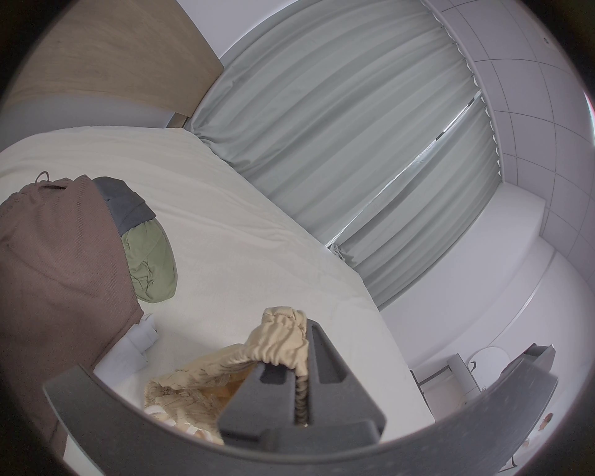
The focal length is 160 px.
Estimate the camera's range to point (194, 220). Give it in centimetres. About 38.2 centimetres.
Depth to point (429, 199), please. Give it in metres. About 1.228 metres.
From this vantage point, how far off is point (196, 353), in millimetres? About 183 millimetres.
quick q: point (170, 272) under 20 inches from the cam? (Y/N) Y.
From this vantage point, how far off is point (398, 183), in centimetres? About 116.4 centimetres.
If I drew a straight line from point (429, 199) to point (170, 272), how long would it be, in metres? About 1.826 metres.
